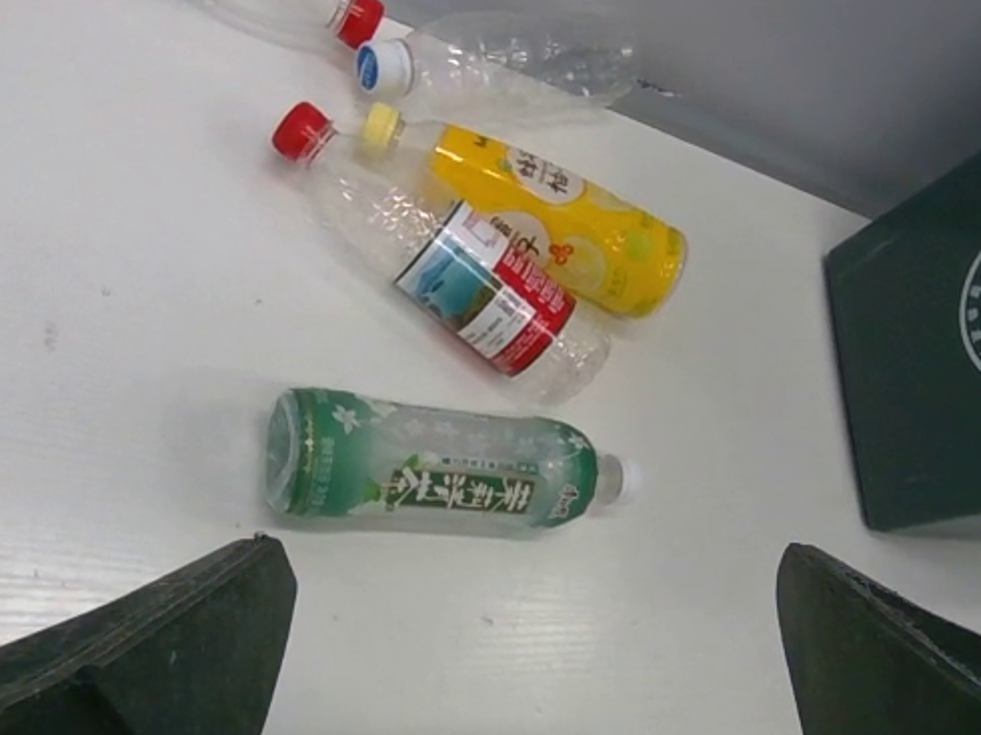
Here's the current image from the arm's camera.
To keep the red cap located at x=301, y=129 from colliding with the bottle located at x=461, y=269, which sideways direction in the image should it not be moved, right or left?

right

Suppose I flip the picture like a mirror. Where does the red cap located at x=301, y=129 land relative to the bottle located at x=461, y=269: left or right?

right

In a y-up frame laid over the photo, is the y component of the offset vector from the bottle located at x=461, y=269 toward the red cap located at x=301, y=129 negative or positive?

positive

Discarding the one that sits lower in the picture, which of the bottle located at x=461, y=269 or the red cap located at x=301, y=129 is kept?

the red cap

